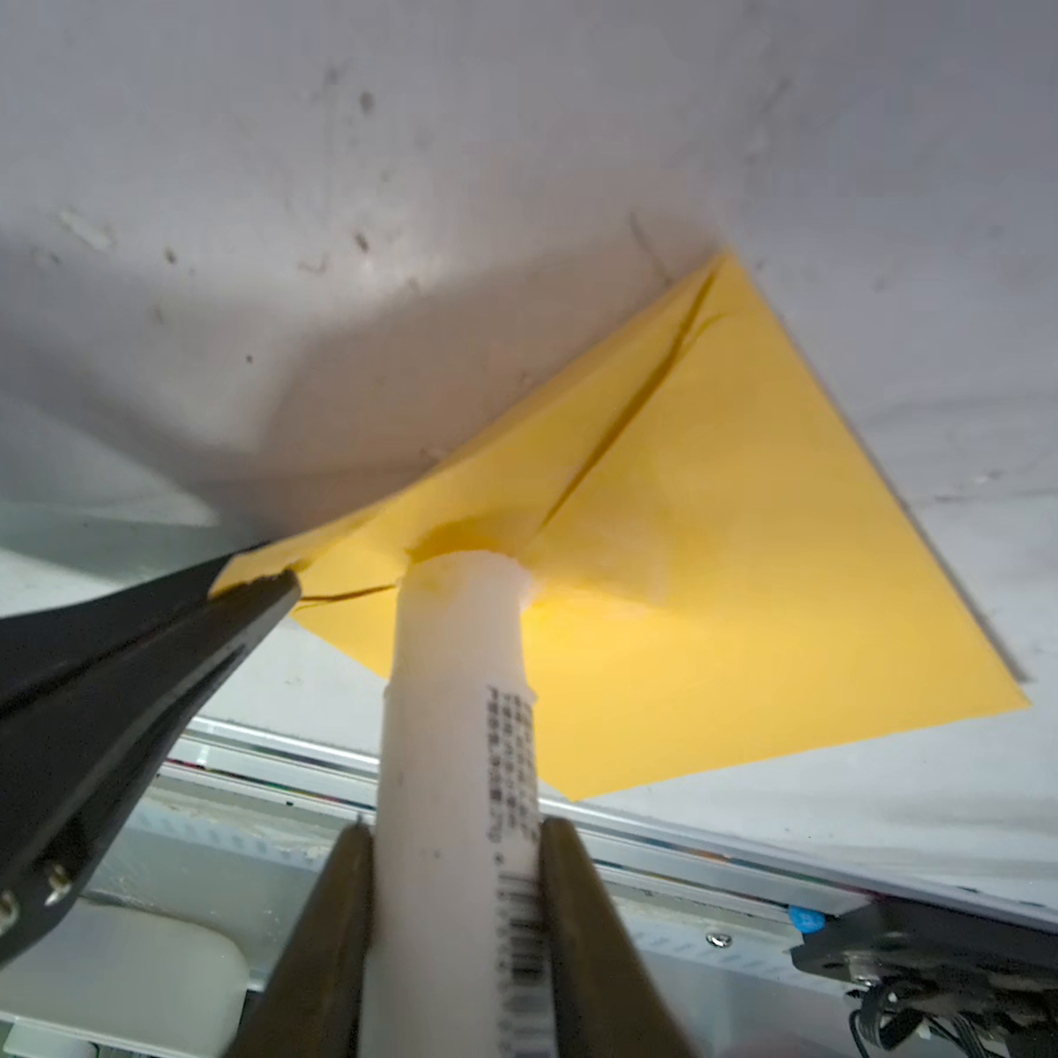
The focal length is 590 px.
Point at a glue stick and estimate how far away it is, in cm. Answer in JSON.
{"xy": [458, 957], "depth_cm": 6.9}
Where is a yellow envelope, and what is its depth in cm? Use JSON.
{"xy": [746, 619], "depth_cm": 11.4}
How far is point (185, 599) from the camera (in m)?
0.100
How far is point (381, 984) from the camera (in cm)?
6.7
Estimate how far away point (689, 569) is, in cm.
10.7
